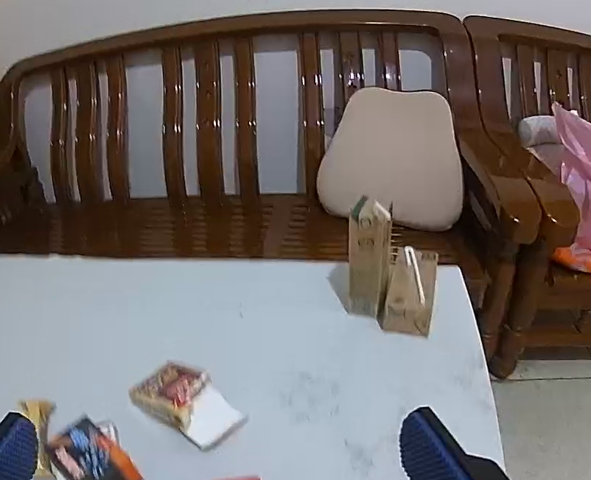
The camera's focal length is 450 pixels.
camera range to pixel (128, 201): 1.5m.
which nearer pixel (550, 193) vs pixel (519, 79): Pixel (550, 193).
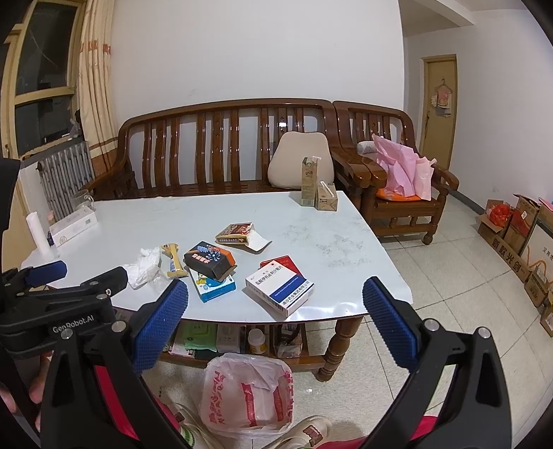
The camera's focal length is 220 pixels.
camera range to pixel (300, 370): 0.6m.
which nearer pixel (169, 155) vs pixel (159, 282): Pixel (159, 282).
